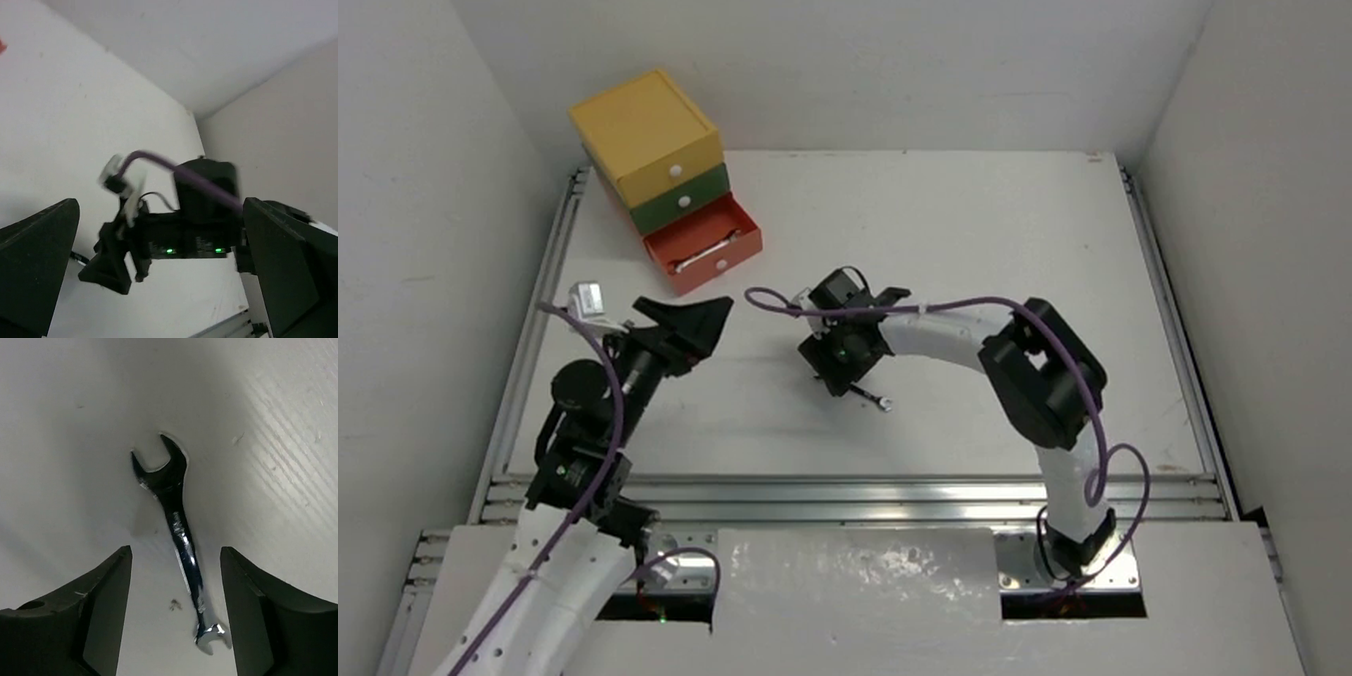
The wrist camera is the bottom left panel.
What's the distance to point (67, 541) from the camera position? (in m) Roughly 0.167 m.
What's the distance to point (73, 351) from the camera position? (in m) Roughly 0.125 m.
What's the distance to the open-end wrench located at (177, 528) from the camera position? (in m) Roughly 0.154 m.
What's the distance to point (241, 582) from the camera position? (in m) Roughly 0.093 m.
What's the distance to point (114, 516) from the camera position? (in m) Roughly 0.157 m.
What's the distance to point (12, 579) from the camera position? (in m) Roughly 0.185 m.
